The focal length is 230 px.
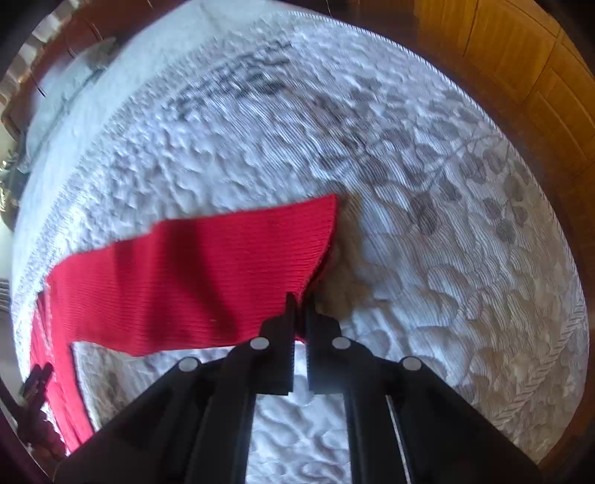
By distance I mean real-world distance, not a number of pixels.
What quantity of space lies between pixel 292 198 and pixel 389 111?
101 millimetres

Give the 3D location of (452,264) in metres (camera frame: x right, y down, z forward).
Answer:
(0.088, 0.011, 0.110)

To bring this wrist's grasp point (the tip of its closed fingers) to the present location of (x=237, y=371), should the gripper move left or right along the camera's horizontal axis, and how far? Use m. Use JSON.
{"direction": "left", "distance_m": 0.021}

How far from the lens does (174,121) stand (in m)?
0.202

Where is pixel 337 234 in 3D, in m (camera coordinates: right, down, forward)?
(0.022, -0.006, 0.131)

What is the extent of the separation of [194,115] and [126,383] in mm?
283

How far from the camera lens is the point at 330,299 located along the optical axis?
12.4 centimetres

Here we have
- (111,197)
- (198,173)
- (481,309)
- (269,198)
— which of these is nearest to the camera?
(481,309)

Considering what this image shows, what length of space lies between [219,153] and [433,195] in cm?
15.9

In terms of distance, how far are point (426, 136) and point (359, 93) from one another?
0.213 ft

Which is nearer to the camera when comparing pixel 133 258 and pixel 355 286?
pixel 355 286

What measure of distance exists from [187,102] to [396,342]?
30.1cm

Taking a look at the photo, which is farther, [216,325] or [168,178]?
[168,178]

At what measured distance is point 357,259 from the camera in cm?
12.5

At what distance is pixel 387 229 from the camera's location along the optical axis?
0.408 feet

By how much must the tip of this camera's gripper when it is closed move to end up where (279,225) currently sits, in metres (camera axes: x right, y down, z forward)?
(-0.013, -0.048, 0.007)

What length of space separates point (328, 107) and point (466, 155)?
4.30 inches

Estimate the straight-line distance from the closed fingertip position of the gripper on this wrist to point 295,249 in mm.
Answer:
34

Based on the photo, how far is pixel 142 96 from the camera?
26.0 centimetres

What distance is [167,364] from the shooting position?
14.1cm

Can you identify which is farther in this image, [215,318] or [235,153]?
[235,153]

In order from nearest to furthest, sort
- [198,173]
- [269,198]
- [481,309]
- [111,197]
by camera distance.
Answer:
[481,309], [269,198], [198,173], [111,197]

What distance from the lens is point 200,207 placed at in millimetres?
160

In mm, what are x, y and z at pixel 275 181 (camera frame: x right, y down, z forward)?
(-16, -42, 148)

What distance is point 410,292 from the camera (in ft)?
0.373

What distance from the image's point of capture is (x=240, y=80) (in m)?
0.189

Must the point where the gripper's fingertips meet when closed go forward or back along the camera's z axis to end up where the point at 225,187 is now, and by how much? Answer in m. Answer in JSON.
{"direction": "forward", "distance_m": 0.029}
